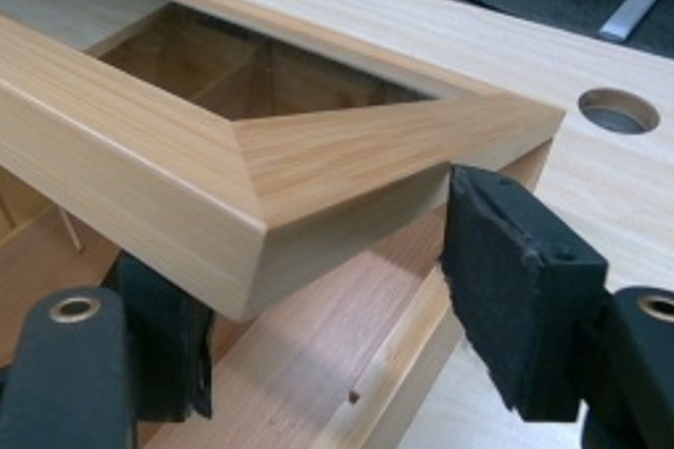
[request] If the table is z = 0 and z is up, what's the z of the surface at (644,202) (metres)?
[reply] 0.000 meters
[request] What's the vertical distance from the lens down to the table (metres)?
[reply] 0.239 meters
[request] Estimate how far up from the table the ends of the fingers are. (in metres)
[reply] 0.156 meters
